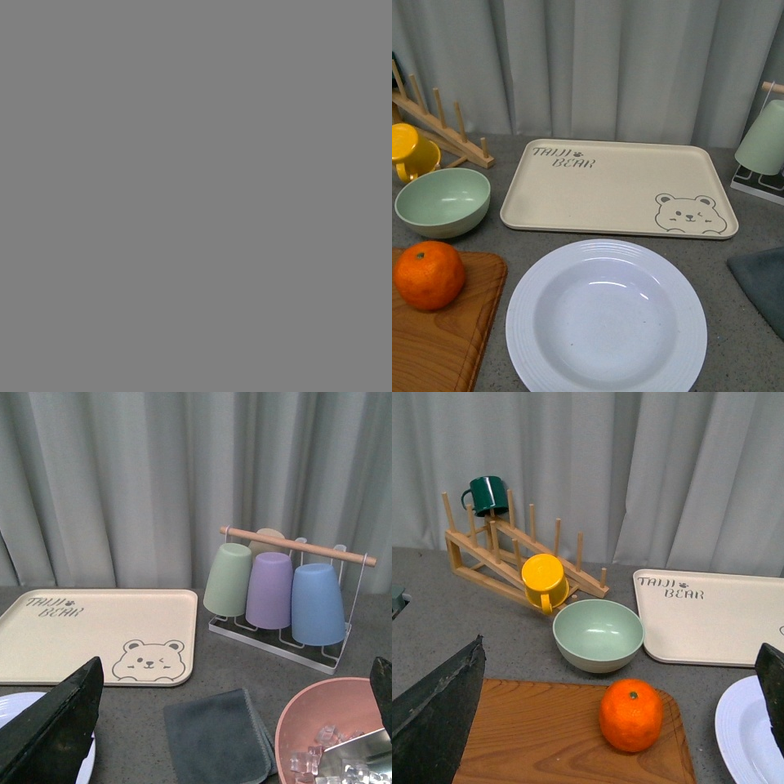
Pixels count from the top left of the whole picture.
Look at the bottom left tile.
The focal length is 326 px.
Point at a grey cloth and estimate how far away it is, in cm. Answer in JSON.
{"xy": [216, 739], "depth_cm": 39.9}
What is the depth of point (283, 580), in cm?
48.3
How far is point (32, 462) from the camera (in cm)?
62.6
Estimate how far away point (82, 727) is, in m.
0.09
